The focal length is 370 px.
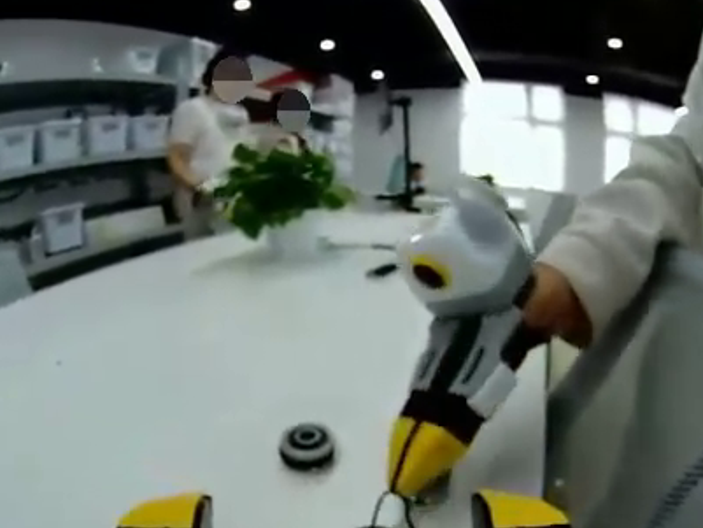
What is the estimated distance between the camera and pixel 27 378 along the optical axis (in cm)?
34.8

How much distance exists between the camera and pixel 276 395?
35.0cm

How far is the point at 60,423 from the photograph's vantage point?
271 mm

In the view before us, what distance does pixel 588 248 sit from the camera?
26.4cm

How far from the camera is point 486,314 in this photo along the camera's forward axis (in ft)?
0.756

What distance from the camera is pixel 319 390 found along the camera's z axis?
0.361 m

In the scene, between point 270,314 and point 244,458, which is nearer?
point 244,458

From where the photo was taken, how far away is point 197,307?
0.614m

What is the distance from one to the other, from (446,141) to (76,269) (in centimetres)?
468.1

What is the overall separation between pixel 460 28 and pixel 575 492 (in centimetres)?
474.9

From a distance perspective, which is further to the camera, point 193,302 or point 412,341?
point 193,302

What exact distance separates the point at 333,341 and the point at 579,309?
30.9cm

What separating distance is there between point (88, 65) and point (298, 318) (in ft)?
7.541

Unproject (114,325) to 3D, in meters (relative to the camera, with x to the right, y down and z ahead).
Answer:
(-0.404, 0.091, 0.537)

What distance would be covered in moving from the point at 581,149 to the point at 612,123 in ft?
2.260

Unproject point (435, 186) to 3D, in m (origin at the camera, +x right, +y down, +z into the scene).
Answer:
(1.188, -1.117, 5.132)

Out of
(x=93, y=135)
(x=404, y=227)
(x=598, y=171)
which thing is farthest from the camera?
(x=598, y=171)

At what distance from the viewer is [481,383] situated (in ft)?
0.641

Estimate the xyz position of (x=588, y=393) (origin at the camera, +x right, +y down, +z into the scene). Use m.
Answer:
(0.232, 0.115, 0.291)

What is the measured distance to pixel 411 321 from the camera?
0.533m

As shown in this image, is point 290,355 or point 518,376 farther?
point 290,355

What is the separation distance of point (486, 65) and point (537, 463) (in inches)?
217.71

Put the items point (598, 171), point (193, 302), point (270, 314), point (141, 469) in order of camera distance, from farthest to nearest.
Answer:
point (598, 171), point (193, 302), point (270, 314), point (141, 469)
